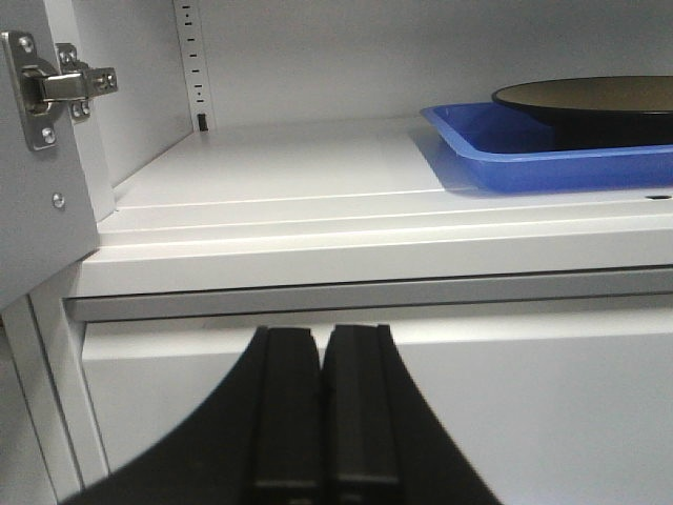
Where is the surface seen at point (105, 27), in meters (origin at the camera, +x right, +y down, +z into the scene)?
(-0.180, -0.166, 0.430)

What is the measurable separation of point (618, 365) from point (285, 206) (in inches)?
9.37

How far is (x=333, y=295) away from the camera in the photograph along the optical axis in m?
0.31

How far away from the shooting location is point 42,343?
1.034 feet

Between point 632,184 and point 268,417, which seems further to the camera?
point 632,184

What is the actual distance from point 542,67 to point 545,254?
467 millimetres

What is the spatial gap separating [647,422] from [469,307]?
14.6cm

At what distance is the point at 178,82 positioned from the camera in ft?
2.09

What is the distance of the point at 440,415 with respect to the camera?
32.4 centimetres

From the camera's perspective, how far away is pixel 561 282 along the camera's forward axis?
31.3cm

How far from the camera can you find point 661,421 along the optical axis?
1.116 ft

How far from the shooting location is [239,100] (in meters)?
0.69

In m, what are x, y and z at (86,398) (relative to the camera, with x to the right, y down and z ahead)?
(-0.151, 0.108, 0.333)

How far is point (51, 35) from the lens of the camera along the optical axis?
0.27 metres

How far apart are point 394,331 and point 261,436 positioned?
0.804 ft

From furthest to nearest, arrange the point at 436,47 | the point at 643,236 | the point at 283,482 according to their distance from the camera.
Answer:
the point at 436,47, the point at 643,236, the point at 283,482

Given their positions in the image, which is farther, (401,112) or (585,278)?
(401,112)

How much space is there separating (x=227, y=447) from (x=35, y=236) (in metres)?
0.22

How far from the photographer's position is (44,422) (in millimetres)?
329

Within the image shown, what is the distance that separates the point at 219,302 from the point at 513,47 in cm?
55.0

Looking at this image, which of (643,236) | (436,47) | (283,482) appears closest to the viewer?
(283,482)

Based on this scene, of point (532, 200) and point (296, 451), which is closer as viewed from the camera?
point (296, 451)

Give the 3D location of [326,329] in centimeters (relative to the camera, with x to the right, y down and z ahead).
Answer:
(0.1, 6.0, 30.8)
